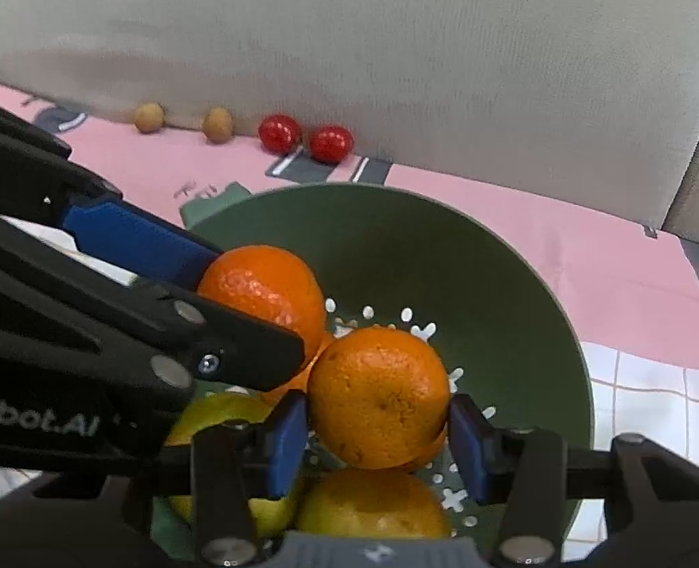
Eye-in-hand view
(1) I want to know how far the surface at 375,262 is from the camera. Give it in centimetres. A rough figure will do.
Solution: roughly 25 cm
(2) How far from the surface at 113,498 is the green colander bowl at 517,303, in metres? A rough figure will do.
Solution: roughly 0.17 m
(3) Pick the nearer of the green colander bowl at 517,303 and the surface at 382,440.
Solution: the surface at 382,440
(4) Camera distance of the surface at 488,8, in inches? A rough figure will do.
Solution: roughly 12 in
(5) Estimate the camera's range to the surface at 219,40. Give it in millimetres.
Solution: roughly 355 mm
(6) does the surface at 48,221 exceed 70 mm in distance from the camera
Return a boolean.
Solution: true
